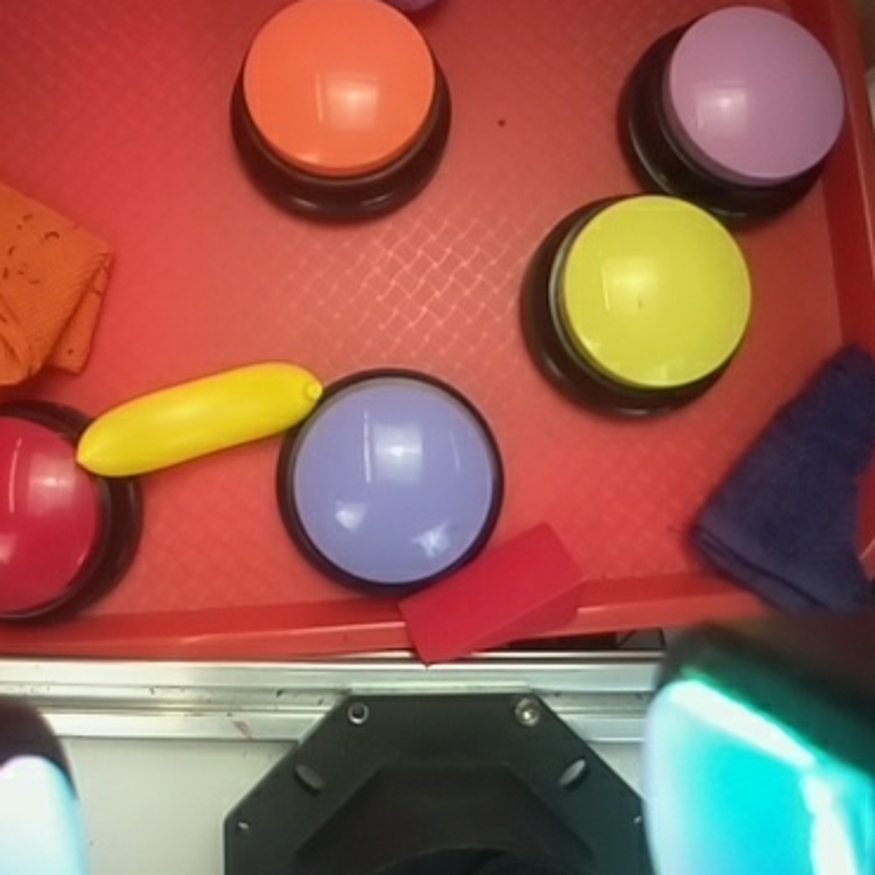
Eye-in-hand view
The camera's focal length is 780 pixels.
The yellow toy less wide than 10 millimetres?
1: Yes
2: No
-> 2
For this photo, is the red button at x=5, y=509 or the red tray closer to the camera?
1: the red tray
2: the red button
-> 2
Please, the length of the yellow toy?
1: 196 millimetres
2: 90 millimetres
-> 2
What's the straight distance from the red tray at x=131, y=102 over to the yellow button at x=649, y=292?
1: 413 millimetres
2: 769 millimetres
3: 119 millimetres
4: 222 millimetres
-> 4
